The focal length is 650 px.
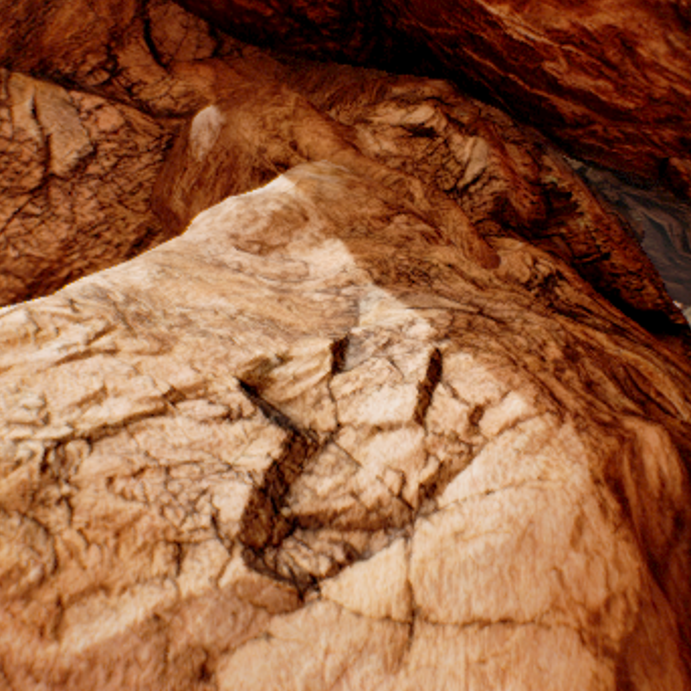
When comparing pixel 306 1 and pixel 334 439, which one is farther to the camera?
pixel 306 1

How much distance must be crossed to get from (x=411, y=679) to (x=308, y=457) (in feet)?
6.50

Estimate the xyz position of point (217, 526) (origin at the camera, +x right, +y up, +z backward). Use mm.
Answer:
(-1007, -1424, -5630)

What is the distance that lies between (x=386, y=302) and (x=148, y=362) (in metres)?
2.71

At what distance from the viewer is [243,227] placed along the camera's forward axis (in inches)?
399

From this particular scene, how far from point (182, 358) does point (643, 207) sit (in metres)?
15.6

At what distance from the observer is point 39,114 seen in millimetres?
14738

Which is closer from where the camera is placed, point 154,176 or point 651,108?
point 651,108

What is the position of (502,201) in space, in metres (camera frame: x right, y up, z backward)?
(3.46, 3.18, -13.59)

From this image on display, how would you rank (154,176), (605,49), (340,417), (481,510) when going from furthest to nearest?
(154,176) > (605,49) > (340,417) > (481,510)

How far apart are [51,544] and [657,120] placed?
13.0 metres

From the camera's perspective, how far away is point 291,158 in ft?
41.8

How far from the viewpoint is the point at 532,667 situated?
5.07 meters

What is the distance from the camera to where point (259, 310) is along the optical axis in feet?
25.7

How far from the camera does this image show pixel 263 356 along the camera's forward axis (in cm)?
718

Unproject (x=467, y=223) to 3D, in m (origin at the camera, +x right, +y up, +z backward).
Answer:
(2.38, 2.37, -12.07)

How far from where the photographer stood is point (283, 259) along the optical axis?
9776 mm

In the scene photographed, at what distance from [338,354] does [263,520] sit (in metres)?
1.92

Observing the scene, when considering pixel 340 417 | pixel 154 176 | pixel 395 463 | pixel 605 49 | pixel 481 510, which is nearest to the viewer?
pixel 481 510

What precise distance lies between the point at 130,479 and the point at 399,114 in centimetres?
1113

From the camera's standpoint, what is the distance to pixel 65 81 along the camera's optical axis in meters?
15.4

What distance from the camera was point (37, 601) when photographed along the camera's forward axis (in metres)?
5.07

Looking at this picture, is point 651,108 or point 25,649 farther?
point 651,108
